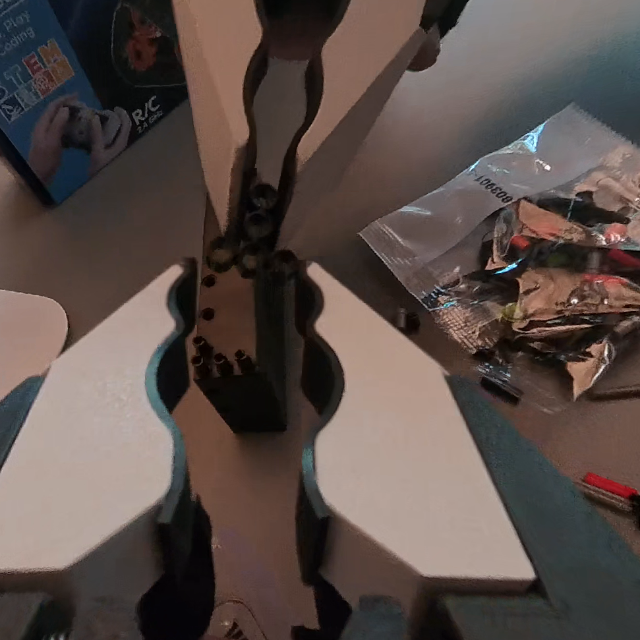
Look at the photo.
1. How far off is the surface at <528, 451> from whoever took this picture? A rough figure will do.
8 cm, roughly.
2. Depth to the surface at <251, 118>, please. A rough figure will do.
It's 13 cm away.
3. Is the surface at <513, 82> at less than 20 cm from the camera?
no
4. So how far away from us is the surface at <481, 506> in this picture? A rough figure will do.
The depth is 7 cm.
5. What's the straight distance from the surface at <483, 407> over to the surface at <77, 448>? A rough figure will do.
It comes to 6 cm.
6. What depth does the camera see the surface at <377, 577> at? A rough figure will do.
It's 7 cm away.
